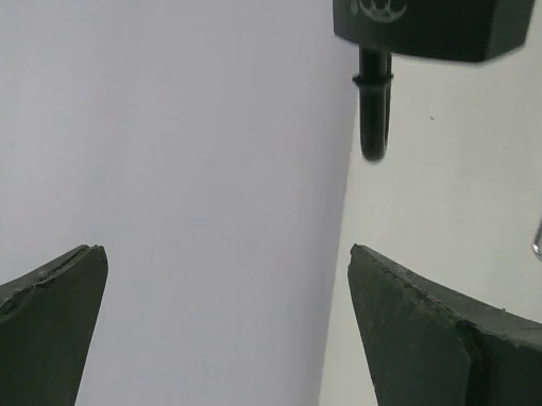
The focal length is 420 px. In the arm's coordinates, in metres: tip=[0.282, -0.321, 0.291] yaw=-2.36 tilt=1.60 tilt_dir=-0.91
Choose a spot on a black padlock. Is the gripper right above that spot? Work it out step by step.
Black padlock: pixel (447, 3)
Going straight down, the gripper lands: right of the picture
Offset right in the picture ≈ 0.093 m (as if seen from straight overhead; perspective puts the point's pixel left of the landing spot)
Offset up in the picture ≈ 0.009 m
Picture right, in the arm's axes = (cos(yaw), sin(yaw)) = (cos(-2.36), sin(-2.36)) = (-0.710, -0.704)
Picture up, in the arm's axes = (-sin(yaw), cos(yaw)) = (0.704, -0.710)
Move = offset right * picture right + offset up * picture up = 0.093 * (-0.710, -0.704) + 0.009 * (0.704, -0.710) = (-0.060, -0.072) m
Target = tip + move = (0.282, -0.321) + (-0.060, -0.072) = (0.222, -0.393) m
Length of the move = sqrt((-0.060)^2 + (-0.072)^2) = 0.094 m
Lined up (within 0.02 m)? 0.094 >= 0.02, so no
